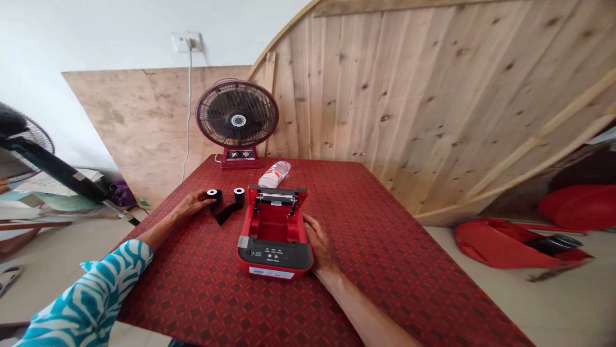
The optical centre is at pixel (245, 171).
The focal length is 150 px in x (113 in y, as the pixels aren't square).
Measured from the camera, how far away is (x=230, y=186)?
557 millimetres

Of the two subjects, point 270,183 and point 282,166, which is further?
point 282,166

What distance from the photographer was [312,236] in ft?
0.994

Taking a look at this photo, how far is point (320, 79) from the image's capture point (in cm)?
65.8

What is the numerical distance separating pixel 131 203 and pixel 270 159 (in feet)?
4.537

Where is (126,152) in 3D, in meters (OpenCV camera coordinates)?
(-0.798, -0.169, 1.037)

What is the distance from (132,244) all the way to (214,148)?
766 millimetres

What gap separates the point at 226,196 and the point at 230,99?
1.651ft

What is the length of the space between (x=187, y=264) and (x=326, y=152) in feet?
2.889

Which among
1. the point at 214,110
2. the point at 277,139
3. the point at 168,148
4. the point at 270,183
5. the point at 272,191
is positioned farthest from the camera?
the point at 168,148

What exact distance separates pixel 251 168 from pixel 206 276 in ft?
1.565

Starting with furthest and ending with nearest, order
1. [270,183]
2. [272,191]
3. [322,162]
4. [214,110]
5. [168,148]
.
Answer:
[168,148] → [322,162] → [214,110] → [270,183] → [272,191]

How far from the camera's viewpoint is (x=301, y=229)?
301 millimetres

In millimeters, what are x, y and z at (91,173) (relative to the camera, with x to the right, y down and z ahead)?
(-1321, 23, 1326)

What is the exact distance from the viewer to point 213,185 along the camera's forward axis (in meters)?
0.570

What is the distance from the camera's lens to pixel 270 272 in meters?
0.255

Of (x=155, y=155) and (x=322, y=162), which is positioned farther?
(x=155, y=155)

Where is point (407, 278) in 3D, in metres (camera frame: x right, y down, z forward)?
(0.316, 0.273, 0.300)

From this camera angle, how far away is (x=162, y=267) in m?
0.315

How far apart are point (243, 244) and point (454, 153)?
1.326 m

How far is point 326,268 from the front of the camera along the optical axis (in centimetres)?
26.9

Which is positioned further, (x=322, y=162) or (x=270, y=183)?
(x=322, y=162)

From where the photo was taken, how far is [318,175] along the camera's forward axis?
623 millimetres
